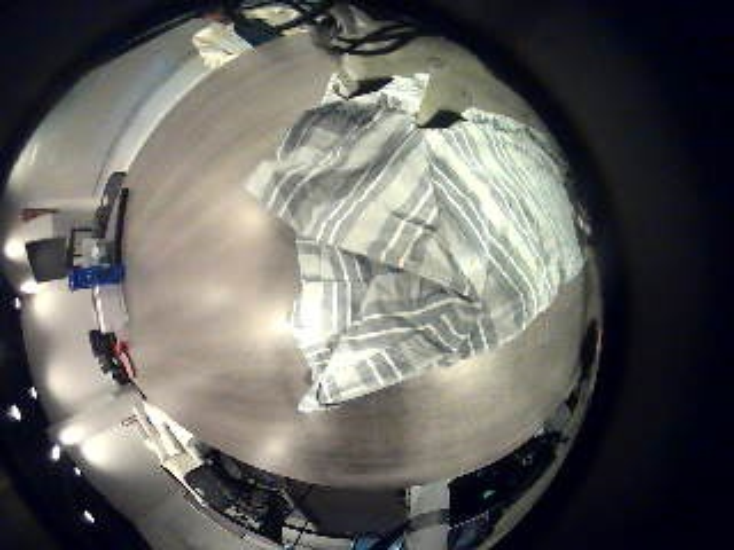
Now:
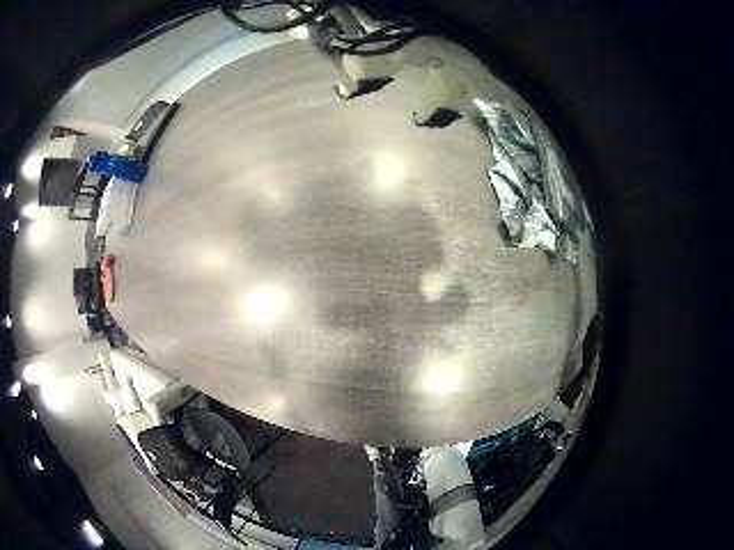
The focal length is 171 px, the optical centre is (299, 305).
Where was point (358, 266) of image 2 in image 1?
[286, 393]
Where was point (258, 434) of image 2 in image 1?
hidden
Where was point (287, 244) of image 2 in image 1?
[236, 373]
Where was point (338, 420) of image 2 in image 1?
[310, 473]
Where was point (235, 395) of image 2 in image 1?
[242, 455]
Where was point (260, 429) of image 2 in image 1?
hidden
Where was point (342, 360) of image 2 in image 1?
[297, 445]
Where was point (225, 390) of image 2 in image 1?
[236, 452]
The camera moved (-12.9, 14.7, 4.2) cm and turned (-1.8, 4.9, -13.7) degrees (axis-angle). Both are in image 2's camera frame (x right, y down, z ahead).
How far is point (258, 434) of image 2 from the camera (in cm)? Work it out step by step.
In image 1: hidden, so can't triangulate
Estimated depth ≈ 130.3 cm
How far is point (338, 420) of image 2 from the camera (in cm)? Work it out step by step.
In image 1: (310, 473)
Lens distortion: too large to triangulate
Estimated depth ≈ 20.5 cm
